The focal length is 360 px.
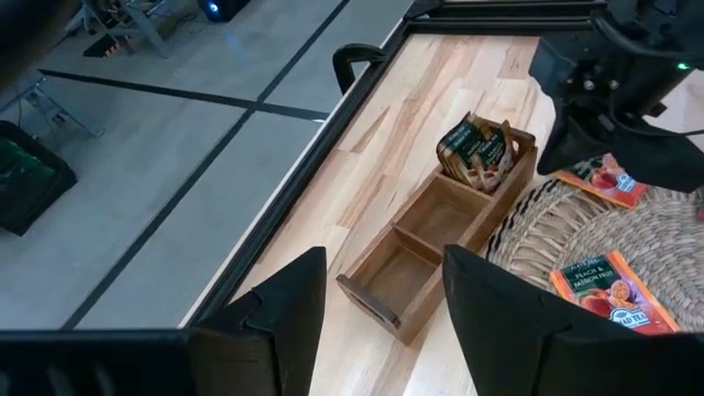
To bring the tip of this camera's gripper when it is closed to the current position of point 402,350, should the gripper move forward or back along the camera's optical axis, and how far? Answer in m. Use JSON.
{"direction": "forward", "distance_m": 0.226}

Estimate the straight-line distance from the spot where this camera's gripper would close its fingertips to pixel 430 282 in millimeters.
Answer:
224

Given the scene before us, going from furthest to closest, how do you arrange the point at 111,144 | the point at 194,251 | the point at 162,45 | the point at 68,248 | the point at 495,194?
1. the point at 162,45
2. the point at 111,144
3. the point at 68,248
4. the point at 194,251
5. the point at 495,194

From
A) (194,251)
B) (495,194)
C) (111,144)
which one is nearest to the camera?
(495,194)

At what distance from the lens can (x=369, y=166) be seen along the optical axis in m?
0.487

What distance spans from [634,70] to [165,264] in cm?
174.0

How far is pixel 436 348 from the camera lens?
0.329 m

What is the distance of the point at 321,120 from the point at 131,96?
1710 millimetres

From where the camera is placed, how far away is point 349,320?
1.205ft

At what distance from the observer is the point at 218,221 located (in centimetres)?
165.7

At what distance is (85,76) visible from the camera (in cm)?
309.1

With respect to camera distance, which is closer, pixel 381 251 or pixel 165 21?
pixel 381 251

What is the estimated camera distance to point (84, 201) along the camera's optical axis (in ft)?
6.608

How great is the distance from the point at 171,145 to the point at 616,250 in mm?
2273

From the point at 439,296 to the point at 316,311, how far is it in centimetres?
27.1

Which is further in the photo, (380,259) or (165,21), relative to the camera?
(165,21)

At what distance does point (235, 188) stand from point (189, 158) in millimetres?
458

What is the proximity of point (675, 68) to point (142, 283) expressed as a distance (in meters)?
1.813

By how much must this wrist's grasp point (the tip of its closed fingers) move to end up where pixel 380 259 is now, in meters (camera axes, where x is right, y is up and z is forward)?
(0.016, -0.041, 0.263)

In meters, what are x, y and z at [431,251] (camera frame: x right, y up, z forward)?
(0.076, -0.050, 0.353)

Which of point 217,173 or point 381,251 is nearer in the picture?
point 381,251

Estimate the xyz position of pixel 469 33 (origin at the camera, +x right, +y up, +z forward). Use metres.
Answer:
(0.196, 0.286, 0.605)

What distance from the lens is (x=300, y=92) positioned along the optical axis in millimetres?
2101

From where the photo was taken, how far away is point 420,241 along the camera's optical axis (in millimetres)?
355

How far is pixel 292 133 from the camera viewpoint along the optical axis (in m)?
1.892

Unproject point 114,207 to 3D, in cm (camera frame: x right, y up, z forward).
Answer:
(-130.0, -3.4, 191.7)

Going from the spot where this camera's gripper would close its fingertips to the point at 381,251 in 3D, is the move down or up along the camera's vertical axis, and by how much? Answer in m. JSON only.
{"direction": "down", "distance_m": 0.032}
